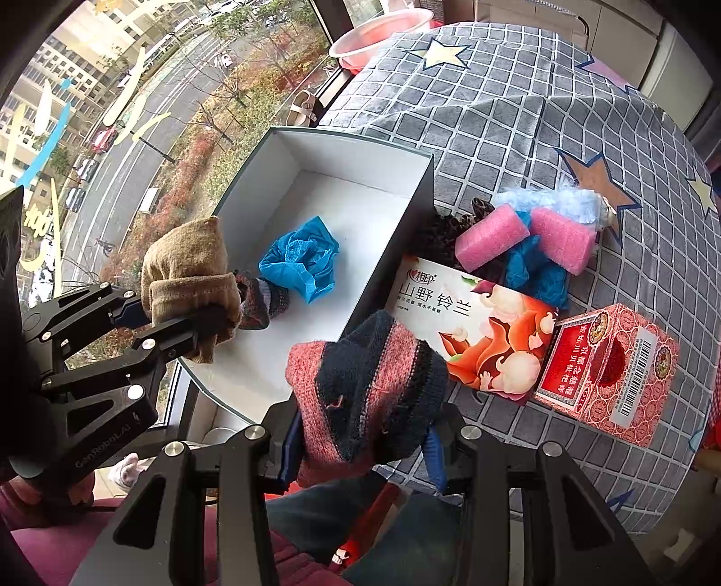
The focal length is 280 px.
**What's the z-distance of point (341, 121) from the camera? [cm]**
It's roughly 36 cm from the lens.

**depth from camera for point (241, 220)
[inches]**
Somewhere near 12 in.

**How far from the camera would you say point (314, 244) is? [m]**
0.28 m.

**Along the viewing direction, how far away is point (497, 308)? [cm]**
About 21 cm.

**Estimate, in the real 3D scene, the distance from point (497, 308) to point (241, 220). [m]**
Just about 0.30 m.

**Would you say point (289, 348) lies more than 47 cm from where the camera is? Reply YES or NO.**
NO

